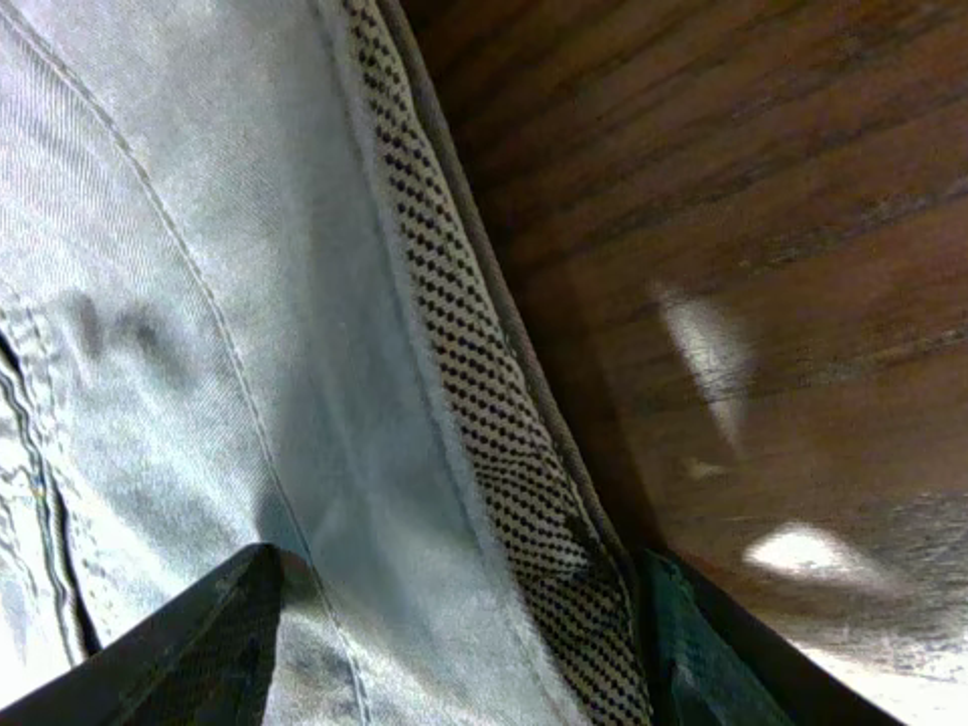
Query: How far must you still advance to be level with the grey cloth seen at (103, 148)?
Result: roughly 2.0 cm
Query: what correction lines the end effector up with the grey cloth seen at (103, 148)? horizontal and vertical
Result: left 4.9 cm; up 6.1 cm
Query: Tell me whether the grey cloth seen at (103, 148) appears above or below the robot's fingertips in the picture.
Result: above
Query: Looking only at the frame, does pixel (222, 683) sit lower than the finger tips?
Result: yes
